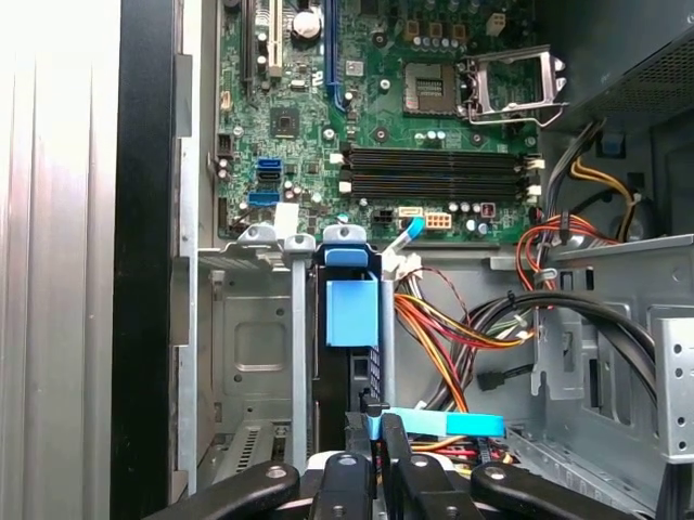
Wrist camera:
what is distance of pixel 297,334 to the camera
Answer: approx. 17.1 cm
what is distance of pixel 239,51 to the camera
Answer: approx. 31.0 cm
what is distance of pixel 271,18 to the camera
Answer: approx. 30.6 cm
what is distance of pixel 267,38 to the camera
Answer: approx. 31.0 cm
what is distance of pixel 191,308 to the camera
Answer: approx. 15.5 cm
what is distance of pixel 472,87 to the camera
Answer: approx. 32.5 cm
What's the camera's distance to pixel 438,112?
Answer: approx. 32.3 cm
